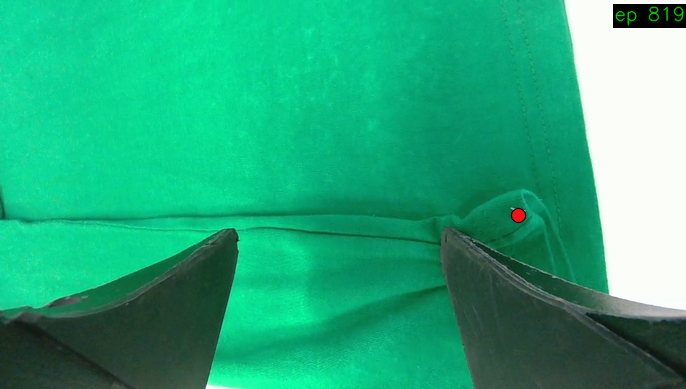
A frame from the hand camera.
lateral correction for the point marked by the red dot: right: 0.08 m
